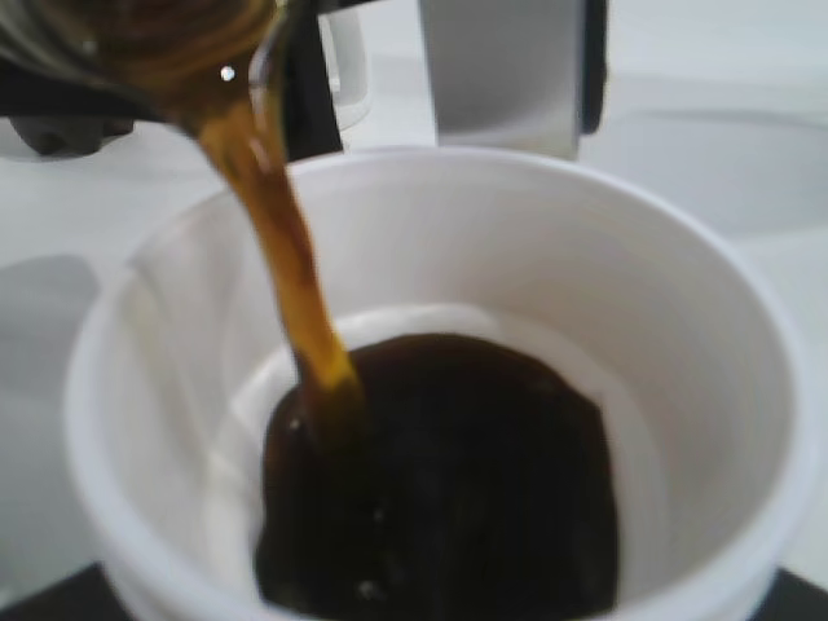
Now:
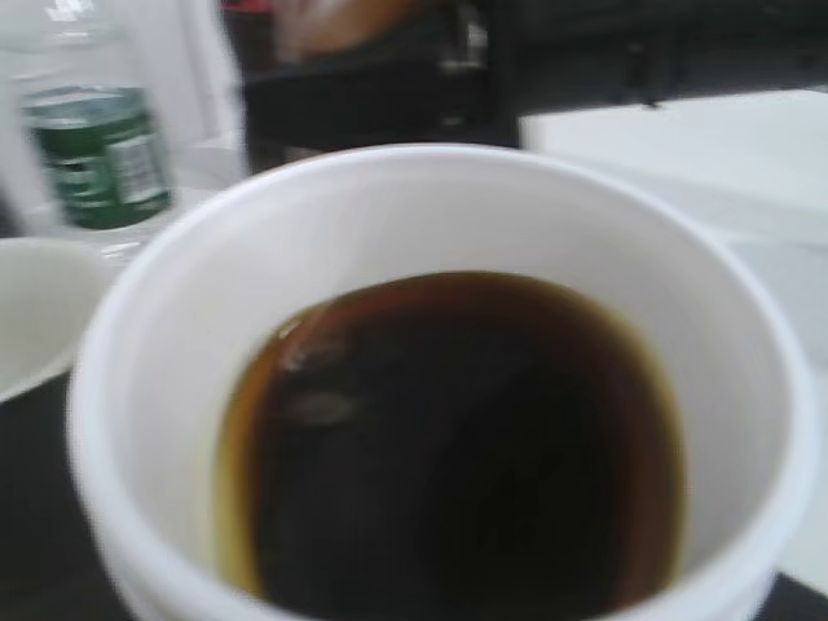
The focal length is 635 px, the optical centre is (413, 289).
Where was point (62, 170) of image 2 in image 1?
out of view
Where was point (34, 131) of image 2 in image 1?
out of view
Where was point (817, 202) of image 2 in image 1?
[660, 66]
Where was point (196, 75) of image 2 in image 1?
out of view
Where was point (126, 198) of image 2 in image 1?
out of view
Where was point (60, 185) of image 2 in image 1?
out of view
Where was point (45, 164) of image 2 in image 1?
out of view
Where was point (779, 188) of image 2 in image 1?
[621, 57]
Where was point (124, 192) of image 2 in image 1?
out of view
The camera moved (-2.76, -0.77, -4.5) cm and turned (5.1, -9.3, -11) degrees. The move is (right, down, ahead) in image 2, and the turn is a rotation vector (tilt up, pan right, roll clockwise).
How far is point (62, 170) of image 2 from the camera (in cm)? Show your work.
Same point in image 1: out of view, so can't triangulate
Depth by eye ≈ 30.0 cm
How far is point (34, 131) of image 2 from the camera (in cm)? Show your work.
Same point in image 1: out of view, so can't triangulate
Depth by eye ≈ 29.5 cm
